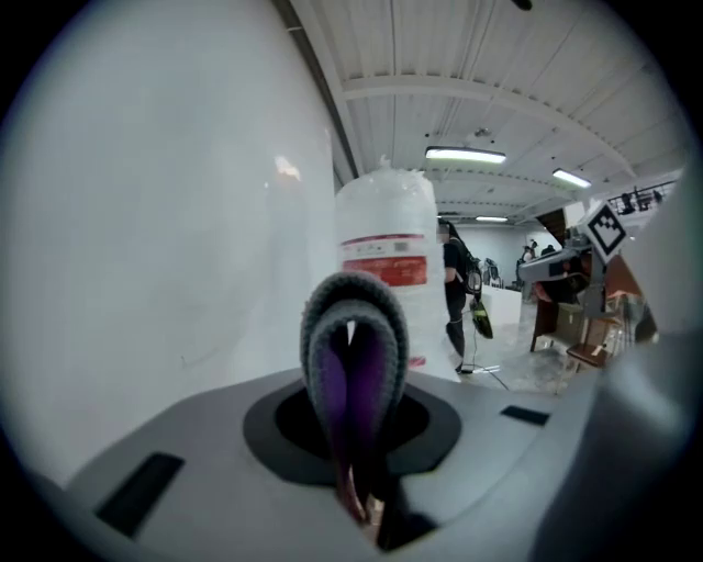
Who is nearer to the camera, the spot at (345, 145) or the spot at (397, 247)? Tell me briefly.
Should be the spot at (397, 247).
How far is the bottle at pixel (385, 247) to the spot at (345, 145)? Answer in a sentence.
I get 226.6 cm.
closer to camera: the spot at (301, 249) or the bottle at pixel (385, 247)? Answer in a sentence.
That's the bottle at pixel (385, 247).
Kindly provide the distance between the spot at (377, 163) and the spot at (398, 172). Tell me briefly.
Straight line: 265.4 cm.
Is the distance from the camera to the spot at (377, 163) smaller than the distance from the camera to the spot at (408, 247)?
no
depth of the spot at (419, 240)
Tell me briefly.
Depth: 30.5 cm.
